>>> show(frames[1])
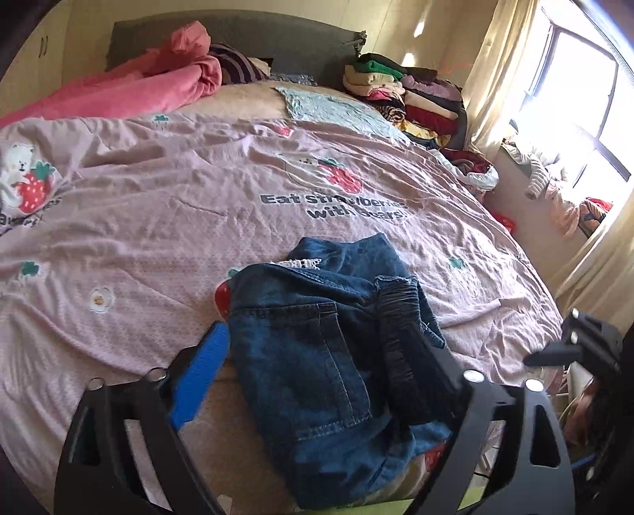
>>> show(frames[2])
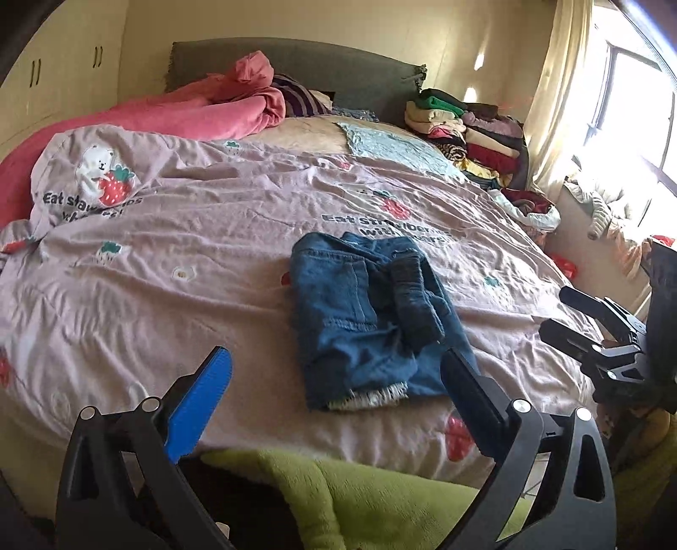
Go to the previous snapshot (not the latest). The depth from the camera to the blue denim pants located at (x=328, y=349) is 6.2 inches.
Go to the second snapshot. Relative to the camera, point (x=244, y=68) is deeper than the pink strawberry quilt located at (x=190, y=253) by 20.9 inches.
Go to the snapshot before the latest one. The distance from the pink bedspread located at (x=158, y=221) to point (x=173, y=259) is 2.6 inches.
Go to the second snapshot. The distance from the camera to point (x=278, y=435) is 7.3 inches.
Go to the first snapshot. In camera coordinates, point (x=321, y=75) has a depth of 62.6 inches.
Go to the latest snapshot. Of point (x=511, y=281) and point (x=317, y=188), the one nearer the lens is point (x=511, y=281).
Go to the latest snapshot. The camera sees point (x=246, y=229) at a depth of 14.1 inches.
